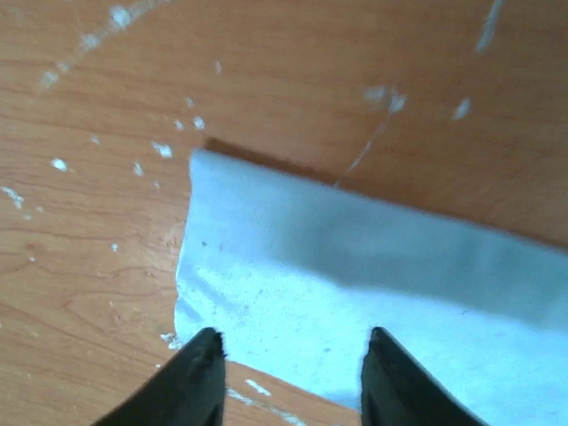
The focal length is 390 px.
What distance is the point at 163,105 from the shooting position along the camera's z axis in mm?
118

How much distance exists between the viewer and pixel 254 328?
0.435ft

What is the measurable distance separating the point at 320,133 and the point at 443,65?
3.6cm

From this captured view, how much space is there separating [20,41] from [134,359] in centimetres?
11.9

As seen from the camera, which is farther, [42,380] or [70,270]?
[42,380]

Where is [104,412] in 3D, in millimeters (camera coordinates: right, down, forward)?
(-76, 84, 164)

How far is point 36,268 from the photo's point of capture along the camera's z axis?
15.0 cm

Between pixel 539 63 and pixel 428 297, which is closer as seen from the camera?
pixel 539 63

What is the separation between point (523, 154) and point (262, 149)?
0.07m

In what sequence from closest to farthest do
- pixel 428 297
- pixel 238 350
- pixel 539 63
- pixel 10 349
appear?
pixel 539 63 < pixel 428 297 < pixel 238 350 < pixel 10 349

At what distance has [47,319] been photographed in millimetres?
156

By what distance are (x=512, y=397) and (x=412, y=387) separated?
7.7 cm

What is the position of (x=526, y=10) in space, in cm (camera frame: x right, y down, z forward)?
(5.7, -4.8, 9.0)

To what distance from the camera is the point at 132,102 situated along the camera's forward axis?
0.12m

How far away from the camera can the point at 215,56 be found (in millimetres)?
110

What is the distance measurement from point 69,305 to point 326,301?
0.10 meters

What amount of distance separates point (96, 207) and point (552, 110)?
14.0 cm

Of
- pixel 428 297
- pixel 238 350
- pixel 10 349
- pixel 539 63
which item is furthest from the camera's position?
pixel 10 349

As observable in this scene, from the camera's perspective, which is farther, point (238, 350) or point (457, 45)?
point (238, 350)

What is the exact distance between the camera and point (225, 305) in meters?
0.13

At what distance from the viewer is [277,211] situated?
0.12 m

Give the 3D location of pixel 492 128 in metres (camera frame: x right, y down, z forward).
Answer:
(0.054, -0.022, 0.099)

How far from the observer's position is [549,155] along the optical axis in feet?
0.32
